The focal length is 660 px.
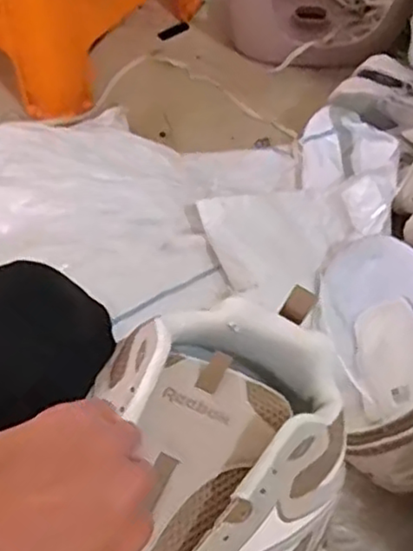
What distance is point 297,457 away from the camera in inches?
12.67

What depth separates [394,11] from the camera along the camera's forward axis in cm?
97.1

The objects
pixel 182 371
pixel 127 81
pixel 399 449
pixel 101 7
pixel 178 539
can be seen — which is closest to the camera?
pixel 178 539

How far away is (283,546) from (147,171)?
57.6 centimetres

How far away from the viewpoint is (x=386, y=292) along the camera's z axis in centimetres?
76.3

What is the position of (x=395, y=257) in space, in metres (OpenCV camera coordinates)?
(0.218, -0.019, 0.766)

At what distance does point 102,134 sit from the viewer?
0.862 m

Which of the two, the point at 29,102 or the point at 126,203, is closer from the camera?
the point at 126,203

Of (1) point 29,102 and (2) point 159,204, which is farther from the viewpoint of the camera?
(1) point 29,102

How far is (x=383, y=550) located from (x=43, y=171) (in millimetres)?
571

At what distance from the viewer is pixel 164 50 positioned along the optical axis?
41.97 inches

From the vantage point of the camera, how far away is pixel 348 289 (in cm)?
79.5

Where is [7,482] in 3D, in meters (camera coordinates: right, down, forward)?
(-0.070, 0.073, 0.225)

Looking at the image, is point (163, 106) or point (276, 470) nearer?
point (276, 470)

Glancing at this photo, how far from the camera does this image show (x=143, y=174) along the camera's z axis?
2.690ft

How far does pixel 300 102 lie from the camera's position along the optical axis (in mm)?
1045

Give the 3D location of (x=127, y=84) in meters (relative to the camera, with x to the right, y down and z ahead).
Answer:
(-0.119, -0.284, 1.019)

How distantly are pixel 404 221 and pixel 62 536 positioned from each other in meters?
0.702

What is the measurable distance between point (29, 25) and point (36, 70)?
0.201 ft

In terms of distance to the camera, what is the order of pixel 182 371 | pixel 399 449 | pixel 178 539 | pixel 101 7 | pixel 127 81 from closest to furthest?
pixel 178 539 → pixel 182 371 → pixel 399 449 → pixel 101 7 → pixel 127 81

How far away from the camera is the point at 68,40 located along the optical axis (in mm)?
906

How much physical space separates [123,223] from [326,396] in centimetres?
43.9

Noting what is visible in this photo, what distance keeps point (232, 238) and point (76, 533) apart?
1.880 ft
